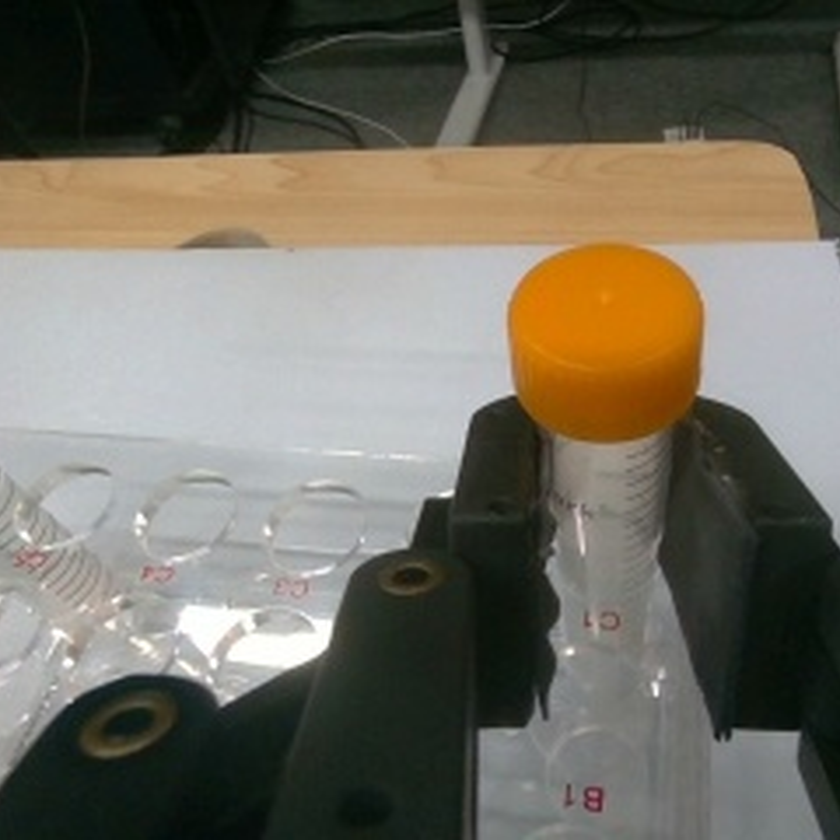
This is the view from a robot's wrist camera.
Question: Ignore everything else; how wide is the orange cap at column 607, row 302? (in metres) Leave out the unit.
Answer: 0.016

